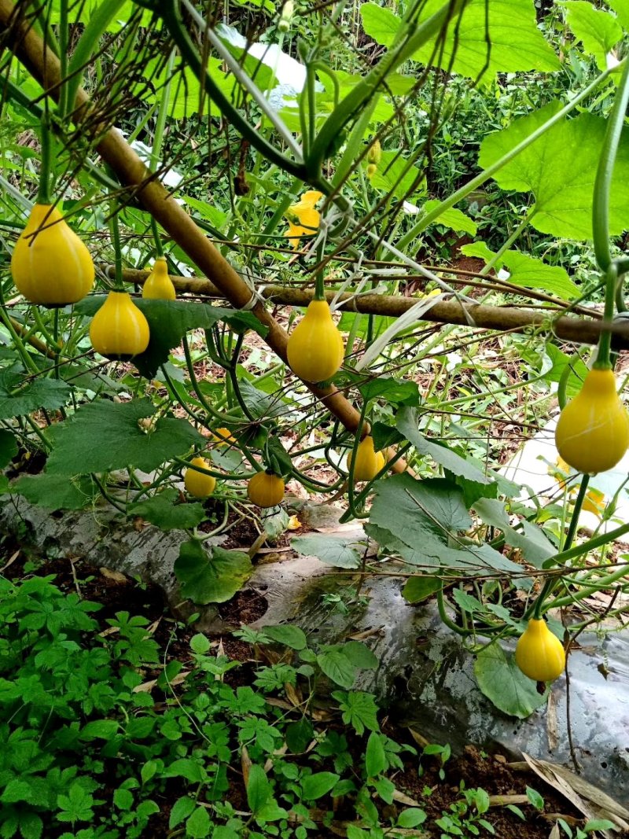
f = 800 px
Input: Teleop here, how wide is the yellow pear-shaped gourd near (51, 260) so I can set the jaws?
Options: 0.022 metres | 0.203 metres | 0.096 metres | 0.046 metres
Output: 0.096 metres
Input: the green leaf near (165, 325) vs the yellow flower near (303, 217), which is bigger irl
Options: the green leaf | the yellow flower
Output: the green leaf
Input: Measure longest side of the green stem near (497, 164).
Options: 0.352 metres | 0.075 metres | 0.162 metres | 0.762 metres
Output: 0.352 metres
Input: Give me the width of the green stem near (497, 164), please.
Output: 0.008 metres
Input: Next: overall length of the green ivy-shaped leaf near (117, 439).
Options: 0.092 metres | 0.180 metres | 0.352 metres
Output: 0.180 metres
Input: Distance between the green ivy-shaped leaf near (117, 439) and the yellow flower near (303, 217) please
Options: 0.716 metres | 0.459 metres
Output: 0.459 metres
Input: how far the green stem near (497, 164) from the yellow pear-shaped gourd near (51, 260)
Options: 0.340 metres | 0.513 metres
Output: 0.513 metres
